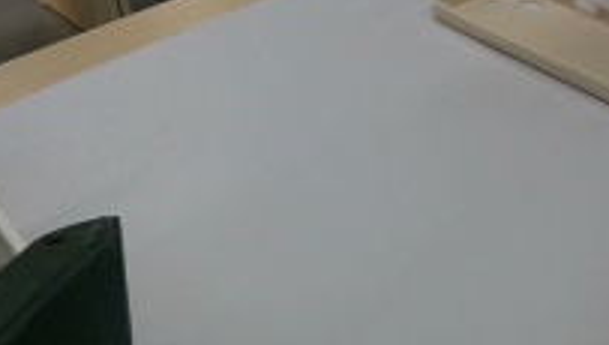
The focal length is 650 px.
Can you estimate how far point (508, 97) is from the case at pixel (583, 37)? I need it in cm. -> About 8.6 cm.
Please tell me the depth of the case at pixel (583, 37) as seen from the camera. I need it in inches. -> About 15.8 in.
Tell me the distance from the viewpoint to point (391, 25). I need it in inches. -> About 17.2 in.
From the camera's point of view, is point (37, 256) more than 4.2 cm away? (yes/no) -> Yes.
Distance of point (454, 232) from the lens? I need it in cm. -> About 27.6 cm.
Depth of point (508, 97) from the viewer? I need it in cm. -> About 35.8 cm.
